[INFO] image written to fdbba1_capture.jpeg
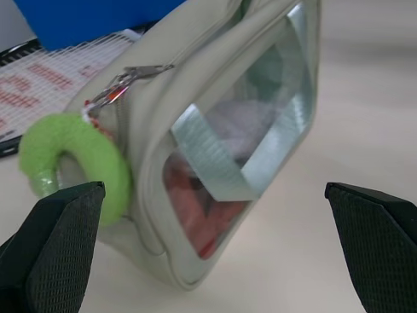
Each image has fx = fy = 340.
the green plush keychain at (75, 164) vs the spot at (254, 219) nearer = green plush keychain at (75, 164)
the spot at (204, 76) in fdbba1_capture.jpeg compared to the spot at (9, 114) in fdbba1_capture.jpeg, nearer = spot at (204, 76) in fdbba1_capture.jpeg
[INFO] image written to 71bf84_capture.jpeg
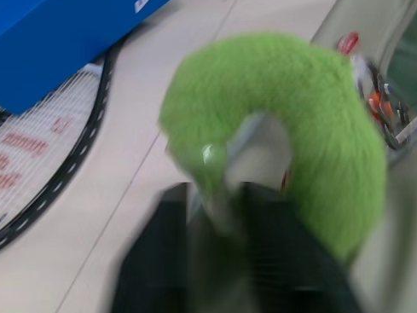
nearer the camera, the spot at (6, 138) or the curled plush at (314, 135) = curled plush at (314, 135)
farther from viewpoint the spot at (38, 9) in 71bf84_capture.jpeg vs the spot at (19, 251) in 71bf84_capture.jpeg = spot at (38, 9) in 71bf84_capture.jpeg
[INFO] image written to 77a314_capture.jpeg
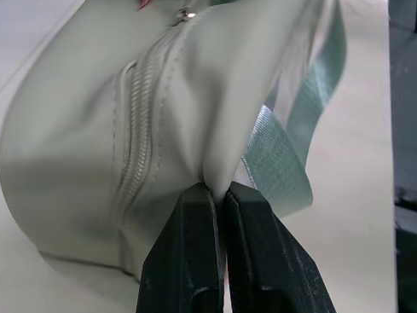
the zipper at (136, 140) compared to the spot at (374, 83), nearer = zipper at (136, 140)
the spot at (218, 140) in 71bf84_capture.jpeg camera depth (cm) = 8.6
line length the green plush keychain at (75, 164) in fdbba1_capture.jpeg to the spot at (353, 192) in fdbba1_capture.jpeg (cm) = 13.8
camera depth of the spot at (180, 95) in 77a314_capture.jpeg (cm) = 9.8
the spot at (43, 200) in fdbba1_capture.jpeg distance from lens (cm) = 7.7
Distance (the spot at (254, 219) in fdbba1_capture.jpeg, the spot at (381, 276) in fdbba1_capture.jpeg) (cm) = 21.8
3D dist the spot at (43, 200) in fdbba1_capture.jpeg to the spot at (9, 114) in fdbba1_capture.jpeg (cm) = 41.0
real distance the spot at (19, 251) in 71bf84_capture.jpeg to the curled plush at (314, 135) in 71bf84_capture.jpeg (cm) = 35.7
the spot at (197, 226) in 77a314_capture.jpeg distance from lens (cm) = 7.0
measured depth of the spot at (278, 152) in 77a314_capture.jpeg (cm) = 12.6
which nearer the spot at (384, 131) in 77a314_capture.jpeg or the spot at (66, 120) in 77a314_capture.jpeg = spot at (66, 120) in 77a314_capture.jpeg
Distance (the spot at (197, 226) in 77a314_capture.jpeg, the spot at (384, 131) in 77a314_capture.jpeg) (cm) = 26.0
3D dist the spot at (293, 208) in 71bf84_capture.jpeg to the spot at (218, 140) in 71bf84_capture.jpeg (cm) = 2.5
